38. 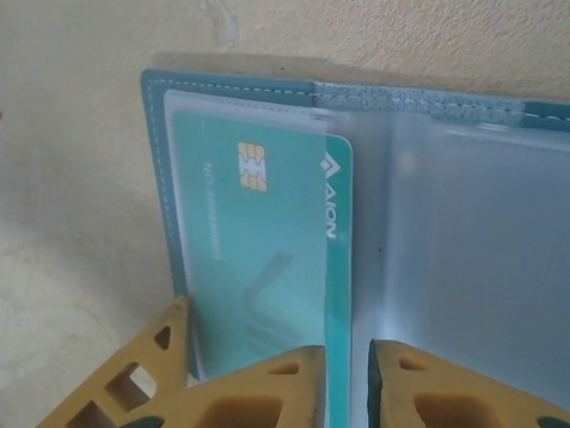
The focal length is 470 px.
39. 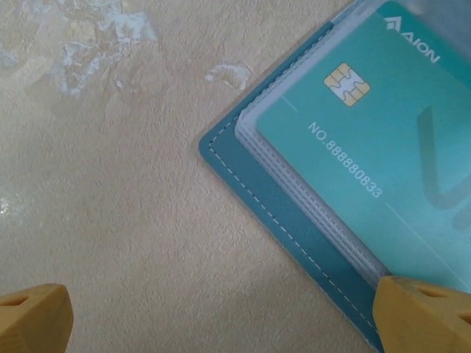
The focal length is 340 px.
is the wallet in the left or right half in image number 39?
right
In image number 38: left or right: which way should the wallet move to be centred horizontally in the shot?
left
